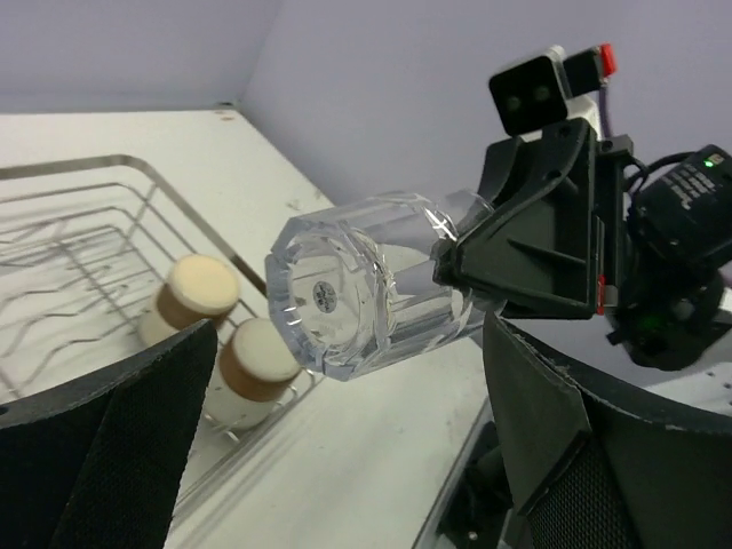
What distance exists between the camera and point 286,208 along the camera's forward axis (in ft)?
2.446

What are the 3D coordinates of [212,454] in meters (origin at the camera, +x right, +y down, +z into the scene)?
(-0.149, 0.163, 0.410)

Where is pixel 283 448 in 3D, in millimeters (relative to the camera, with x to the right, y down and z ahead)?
(-92, 174, 452)

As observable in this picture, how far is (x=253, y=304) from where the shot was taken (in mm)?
556

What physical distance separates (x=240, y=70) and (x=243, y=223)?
0.390 meters

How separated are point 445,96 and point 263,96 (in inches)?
15.36

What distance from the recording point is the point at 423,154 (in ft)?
2.580

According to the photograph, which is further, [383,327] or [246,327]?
[246,327]

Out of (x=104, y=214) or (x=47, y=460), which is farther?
(x=104, y=214)

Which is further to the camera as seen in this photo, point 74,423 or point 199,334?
point 199,334

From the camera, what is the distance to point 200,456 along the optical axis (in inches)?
15.86

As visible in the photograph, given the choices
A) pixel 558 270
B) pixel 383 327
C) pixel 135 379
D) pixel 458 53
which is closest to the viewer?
pixel 135 379

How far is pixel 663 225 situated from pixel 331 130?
2.281ft

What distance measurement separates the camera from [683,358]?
313mm

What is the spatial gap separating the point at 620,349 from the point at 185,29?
86.9cm

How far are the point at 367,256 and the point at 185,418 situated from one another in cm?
8.0

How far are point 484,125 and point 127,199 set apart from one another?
0.540m

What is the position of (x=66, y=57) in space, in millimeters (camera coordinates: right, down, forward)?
(-413, -297, 595)

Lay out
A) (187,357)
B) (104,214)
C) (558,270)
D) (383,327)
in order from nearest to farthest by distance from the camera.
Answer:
(187,357), (383,327), (558,270), (104,214)

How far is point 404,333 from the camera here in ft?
0.569

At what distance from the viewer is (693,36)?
57.0 centimetres

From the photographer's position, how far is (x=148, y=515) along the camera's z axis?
0.323 feet

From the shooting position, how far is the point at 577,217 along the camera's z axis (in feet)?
0.722
